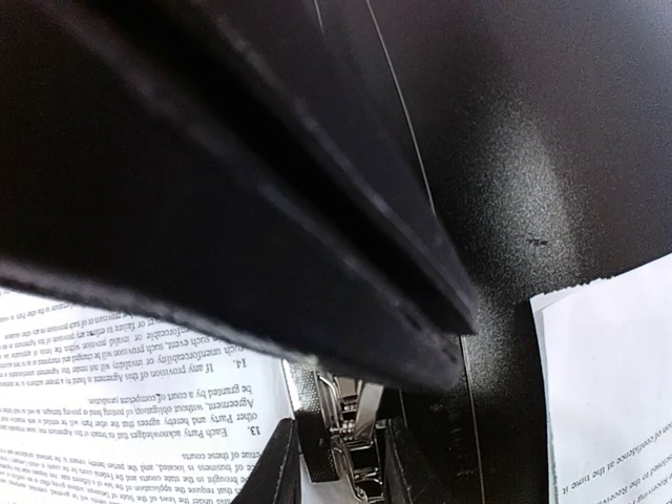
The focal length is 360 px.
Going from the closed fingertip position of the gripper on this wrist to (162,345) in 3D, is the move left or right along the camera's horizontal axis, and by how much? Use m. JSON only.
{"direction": "left", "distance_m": 0.060}

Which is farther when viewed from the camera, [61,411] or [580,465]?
[61,411]

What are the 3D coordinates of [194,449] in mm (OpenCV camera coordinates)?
(-48, 67, 101)

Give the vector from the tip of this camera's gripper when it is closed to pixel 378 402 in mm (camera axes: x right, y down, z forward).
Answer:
(10, -10, 0)

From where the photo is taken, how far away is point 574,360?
9.3 centimetres

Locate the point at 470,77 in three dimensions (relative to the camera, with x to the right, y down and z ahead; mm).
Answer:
(48, -63, 114)

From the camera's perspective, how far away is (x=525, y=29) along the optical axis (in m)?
0.116

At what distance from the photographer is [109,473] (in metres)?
0.101

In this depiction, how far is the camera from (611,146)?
0.105m

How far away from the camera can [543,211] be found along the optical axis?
0.104m

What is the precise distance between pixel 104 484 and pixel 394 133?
6.83 inches

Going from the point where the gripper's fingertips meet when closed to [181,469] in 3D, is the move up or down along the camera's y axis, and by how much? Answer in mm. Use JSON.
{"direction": "down", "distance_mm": 24}

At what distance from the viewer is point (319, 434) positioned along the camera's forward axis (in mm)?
95

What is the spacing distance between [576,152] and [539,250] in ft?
0.136

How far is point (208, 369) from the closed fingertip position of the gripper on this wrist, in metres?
0.047

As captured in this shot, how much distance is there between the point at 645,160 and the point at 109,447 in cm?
23.6

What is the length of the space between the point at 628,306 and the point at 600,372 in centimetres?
2.5

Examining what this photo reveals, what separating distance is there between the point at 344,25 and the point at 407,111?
1.88 inches

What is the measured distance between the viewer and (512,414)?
9.1 centimetres

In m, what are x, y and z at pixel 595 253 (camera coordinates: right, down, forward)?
(0.087, 0.001, 0.099)

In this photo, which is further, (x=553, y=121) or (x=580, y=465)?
(x=553, y=121)

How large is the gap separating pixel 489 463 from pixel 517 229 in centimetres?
7.4

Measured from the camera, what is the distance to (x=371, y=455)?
87mm

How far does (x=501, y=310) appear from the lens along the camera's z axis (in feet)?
0.324
